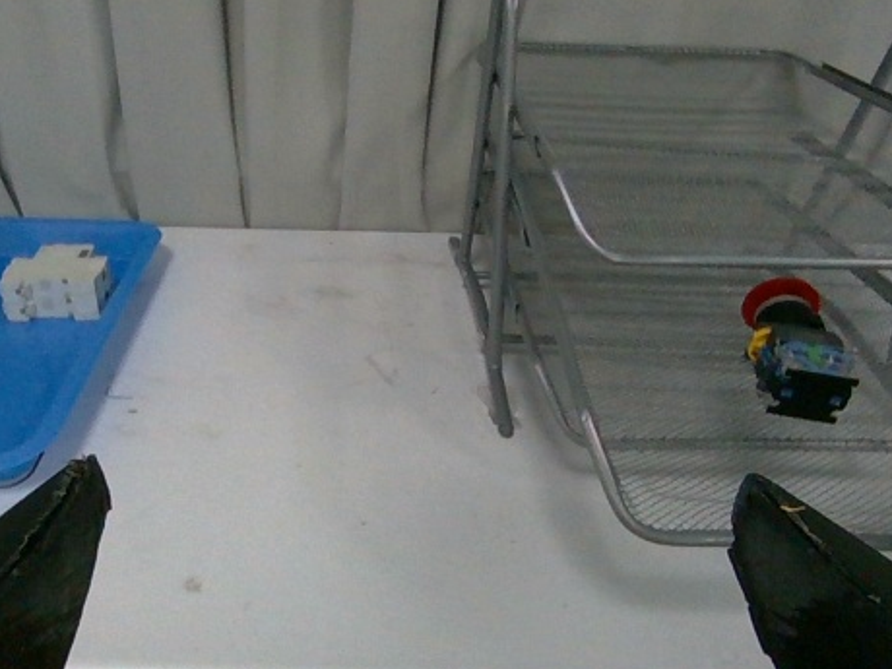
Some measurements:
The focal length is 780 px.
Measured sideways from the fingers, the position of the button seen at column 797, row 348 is 21.2 cm right.
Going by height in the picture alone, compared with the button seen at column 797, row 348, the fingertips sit lower.
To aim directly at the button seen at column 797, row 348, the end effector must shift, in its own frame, down.
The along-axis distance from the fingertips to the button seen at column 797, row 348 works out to 23.0 cm.
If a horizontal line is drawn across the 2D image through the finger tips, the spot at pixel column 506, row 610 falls below it.
